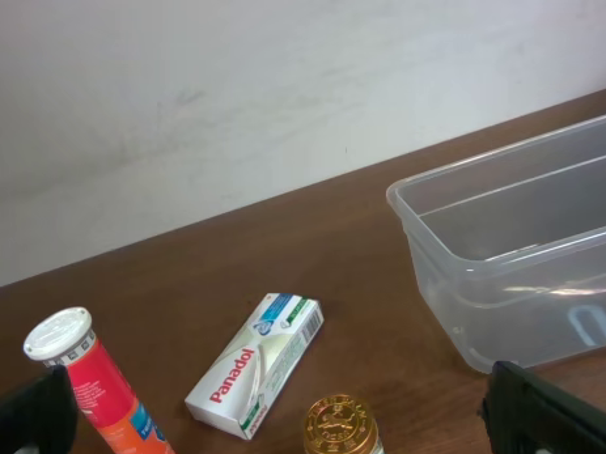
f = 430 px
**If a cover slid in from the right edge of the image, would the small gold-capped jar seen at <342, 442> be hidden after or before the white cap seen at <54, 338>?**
Before.

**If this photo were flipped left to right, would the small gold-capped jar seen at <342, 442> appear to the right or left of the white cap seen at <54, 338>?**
Left.

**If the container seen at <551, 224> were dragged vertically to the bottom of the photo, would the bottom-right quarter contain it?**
Yes.

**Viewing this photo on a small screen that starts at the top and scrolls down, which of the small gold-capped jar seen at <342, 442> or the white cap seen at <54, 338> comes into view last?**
The small gold-capped jar.

